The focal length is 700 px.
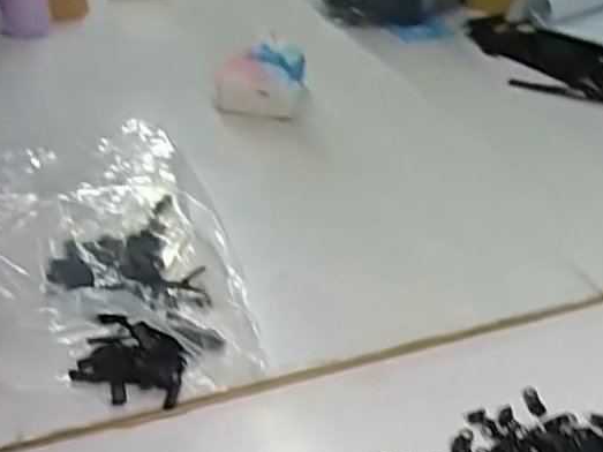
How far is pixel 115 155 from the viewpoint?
2.264 ft

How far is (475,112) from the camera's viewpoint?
1.086 meters

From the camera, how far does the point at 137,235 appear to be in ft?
2.166

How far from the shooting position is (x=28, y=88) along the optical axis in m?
1.100

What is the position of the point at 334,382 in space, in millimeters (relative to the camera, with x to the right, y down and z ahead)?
(26, 118, 524)

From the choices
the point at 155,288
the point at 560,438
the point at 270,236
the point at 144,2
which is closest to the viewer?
the point at 560,438

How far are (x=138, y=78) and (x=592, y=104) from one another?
2.256 ft

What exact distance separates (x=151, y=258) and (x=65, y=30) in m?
0.616

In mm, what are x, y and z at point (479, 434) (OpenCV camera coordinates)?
(128, 151, 488)

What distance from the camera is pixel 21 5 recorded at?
1085mm

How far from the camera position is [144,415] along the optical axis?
1.642ft

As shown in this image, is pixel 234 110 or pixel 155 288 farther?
pixel 234 110

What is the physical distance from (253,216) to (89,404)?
275mm

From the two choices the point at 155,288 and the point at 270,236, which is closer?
the point at 155,288

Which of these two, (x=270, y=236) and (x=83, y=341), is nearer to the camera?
(x=83, y=341)

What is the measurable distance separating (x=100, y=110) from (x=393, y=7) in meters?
0.491

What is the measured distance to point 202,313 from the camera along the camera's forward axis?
0.584 m

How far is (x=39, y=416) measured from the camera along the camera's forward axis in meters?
0.500

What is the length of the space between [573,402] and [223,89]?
563 mm

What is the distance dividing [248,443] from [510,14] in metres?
0.935

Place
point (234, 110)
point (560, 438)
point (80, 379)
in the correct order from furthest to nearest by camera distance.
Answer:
1. point (234, 110)
2. point (80, 379)
3. point (560, 438)

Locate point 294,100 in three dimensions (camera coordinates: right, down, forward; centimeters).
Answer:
(-0.6, -15.2, 87.8)

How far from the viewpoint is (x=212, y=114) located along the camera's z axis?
2.955 ft
